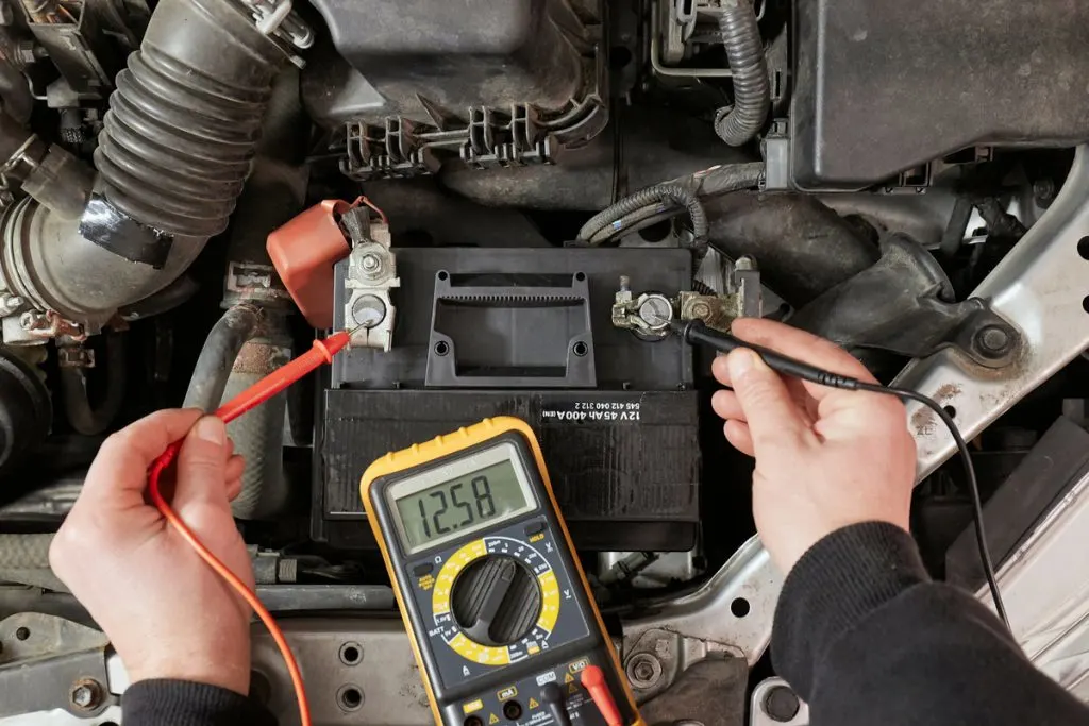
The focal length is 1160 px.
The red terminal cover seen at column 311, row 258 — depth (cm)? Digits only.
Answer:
71.9
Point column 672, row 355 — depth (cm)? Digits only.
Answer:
71.8
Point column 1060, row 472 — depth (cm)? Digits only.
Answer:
73.3
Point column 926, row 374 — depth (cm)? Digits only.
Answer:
72.8
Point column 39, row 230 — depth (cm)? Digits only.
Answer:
74.1
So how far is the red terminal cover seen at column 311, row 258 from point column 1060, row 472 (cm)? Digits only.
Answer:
49.2
